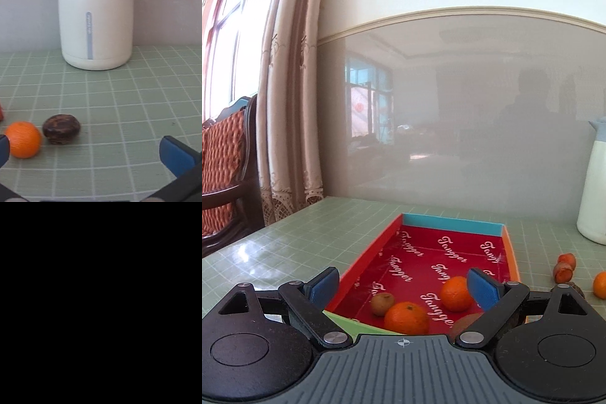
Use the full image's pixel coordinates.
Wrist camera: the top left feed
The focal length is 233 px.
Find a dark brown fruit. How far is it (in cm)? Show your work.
Pixel: (61, 125)
Endpoints: (42, 129), (80, 129)
Span in pixels = 80 - 42 = 38 px
Actual span ≈ 4.1 cm
Distance from the camera = focal length * actual span / span in pixels = 233 * 4.1 / 38 = 25.1 cm
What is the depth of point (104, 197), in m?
0.191
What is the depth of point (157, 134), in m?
0.257
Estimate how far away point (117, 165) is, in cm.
22.1
